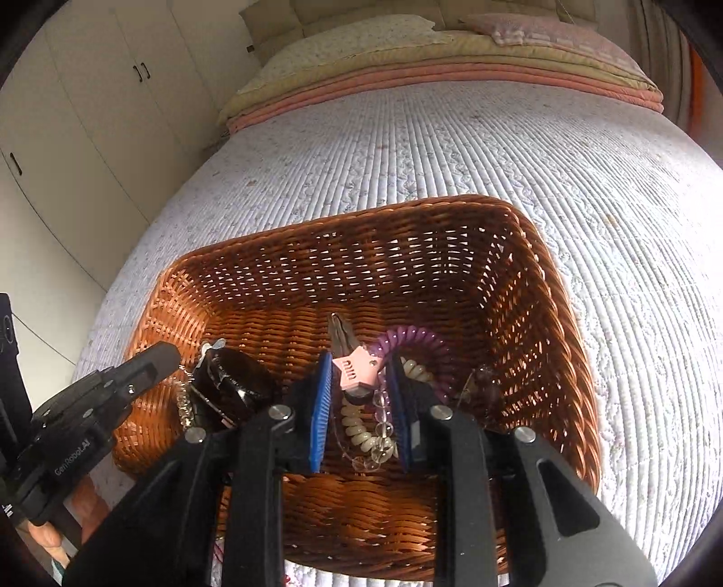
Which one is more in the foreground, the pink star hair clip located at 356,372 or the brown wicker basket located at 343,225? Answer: The pink star hair clip
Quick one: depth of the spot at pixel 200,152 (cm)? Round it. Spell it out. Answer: One hundred thirty-three centimetres
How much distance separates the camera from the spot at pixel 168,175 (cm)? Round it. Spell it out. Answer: One hundred fourteen centimetres
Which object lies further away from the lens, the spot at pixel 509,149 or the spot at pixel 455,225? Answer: The spot at pixel 509,149
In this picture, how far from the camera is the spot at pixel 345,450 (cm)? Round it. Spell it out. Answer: Thirteen centimetres
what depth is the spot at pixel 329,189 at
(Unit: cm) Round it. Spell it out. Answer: Thirty-four centimetres
